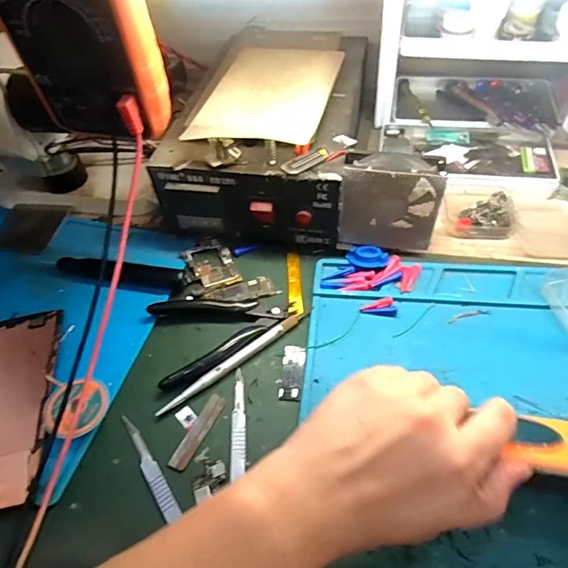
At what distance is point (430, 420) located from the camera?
22.2 cm

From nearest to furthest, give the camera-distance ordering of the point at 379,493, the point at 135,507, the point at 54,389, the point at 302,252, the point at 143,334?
the point at 379,493 → the point at 135,507 → the point at 54,389 → the point at 143,334 → the point at 302,252

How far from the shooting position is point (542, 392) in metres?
0.32

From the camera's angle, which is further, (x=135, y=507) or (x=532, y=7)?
(x=532, y=7)

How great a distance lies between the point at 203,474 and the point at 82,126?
0.837ft

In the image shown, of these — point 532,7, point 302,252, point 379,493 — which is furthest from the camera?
point 532,7

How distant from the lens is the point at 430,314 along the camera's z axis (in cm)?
36.6

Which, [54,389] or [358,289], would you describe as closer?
[54,389]

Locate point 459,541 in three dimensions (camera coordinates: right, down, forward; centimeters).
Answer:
(10.2, 15.0, 26.5)

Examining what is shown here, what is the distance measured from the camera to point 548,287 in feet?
1.18

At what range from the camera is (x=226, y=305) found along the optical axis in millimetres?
384

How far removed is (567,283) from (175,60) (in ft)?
1.63

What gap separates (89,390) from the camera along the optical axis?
0.33 m

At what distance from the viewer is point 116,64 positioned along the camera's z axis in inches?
10.91

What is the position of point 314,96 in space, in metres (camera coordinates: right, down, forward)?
(0.026, -0.162, 0.394)

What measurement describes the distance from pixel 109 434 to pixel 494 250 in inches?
13.87

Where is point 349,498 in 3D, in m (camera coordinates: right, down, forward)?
(0.031, 0.099, 0.211)

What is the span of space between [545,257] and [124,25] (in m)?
0.37

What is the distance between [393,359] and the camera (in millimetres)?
344

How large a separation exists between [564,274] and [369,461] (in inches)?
10.23

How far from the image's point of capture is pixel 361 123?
1.775 feet

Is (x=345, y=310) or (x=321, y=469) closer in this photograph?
(x=321, y=469)

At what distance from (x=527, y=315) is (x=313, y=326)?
0.17 metres
